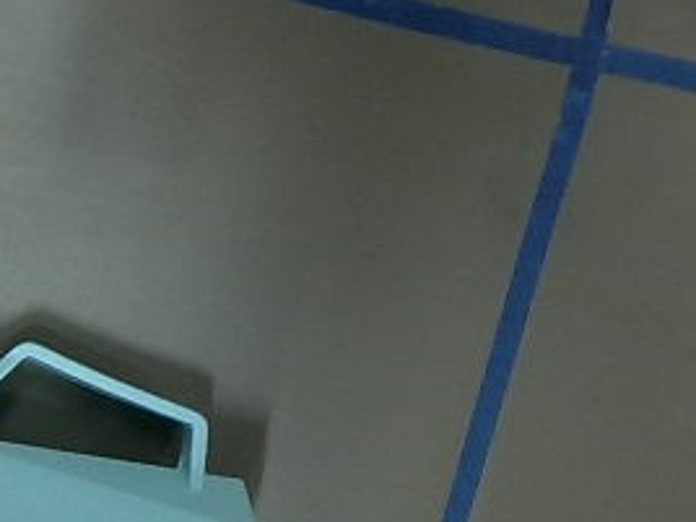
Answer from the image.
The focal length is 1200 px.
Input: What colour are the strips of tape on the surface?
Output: The strips of tape are blue.
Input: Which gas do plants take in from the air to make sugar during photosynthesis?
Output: Plants take in carbon dioxide.
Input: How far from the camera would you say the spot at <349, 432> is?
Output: 0.434 m
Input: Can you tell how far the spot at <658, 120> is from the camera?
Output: 0.424 m
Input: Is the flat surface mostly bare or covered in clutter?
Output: The surface is mostly bare.
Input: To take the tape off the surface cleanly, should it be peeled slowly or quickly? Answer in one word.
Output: Slowly
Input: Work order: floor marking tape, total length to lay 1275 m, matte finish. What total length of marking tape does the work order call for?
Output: The work order calls for 1275 m of marking tape.
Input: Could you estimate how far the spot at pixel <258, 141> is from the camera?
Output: 0.399 m
